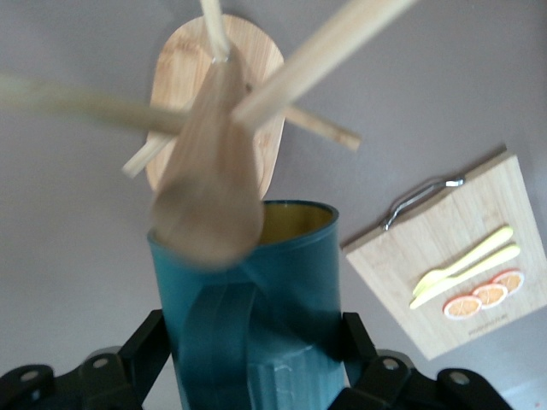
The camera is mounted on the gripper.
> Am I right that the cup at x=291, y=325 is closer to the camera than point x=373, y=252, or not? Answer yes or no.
yes
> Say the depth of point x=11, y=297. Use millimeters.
437 mm
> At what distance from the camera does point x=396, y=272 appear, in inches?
18.6 in
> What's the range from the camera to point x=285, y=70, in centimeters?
8.0 cm
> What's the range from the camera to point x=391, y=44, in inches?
13.0 in
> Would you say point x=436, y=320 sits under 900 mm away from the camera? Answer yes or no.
yes
